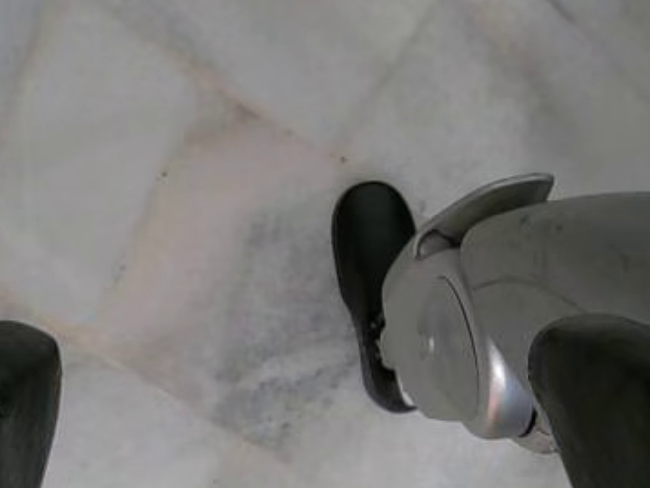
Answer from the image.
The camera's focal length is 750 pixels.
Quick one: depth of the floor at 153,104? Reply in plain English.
62.4 centimetres, roughly.
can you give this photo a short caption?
grey robot part over marble floor
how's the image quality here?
it's a bit soft and grainy, with fairly dull, even light.
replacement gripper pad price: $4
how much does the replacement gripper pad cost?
it costs $4.
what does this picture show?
it's a view down at a pale marble-like floor, with a grey and silver robot part with a black base on the right and dark gripper fingers at the edges.
